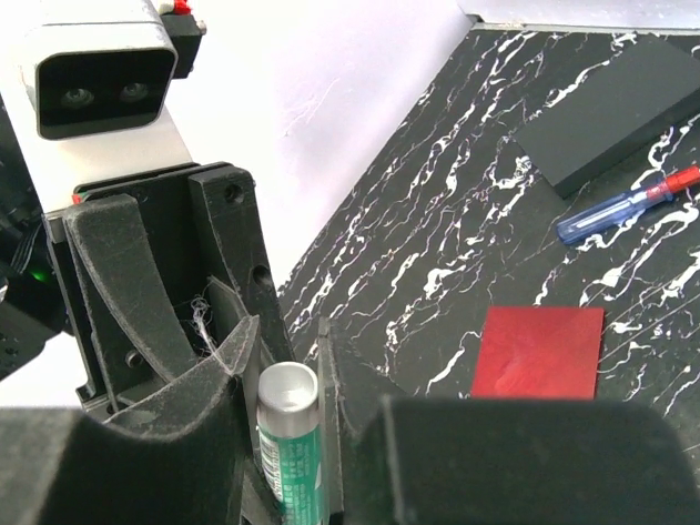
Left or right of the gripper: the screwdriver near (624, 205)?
Right
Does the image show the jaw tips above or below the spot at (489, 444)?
Above
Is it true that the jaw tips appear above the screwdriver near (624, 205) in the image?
No
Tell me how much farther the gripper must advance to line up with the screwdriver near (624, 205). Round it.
24 cm
